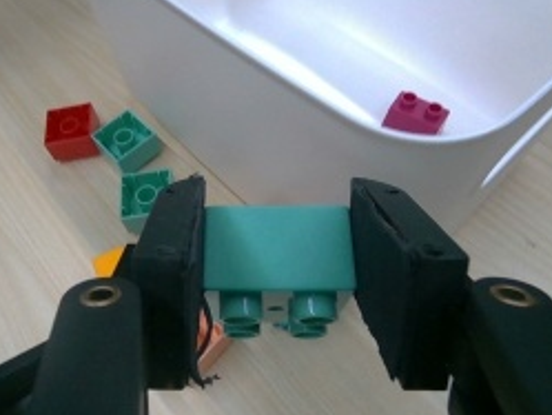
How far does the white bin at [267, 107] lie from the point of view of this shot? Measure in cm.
17.9 centimeters.

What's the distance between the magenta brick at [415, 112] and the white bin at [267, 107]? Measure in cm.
14.9 centimeters.

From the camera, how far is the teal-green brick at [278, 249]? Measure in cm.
9.8 centimeters.

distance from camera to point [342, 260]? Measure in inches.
3.9 inches.

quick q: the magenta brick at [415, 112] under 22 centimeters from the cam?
No.

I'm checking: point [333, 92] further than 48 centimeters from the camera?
No.

